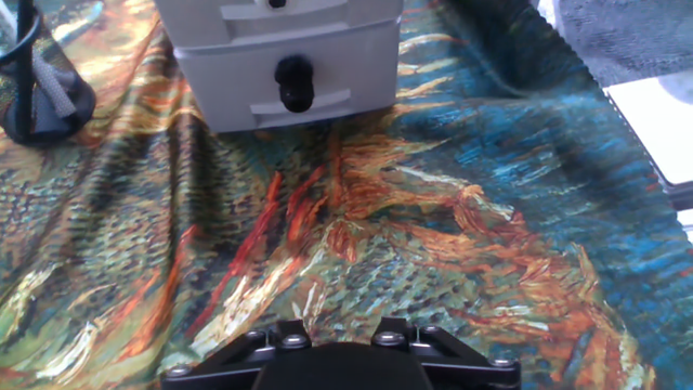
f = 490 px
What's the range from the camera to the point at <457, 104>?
I'd estimate 0.417 m.
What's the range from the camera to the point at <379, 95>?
I'd estimate 0.418 m.
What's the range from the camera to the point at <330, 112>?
I'd estimate 0.424 m.
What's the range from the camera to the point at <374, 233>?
I'd estimate 0.367 m.
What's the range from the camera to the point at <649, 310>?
I'd estimate 0.332 m.
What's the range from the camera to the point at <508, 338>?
I'd estimate 0.325 m.
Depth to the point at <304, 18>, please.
Around 0.333 m.
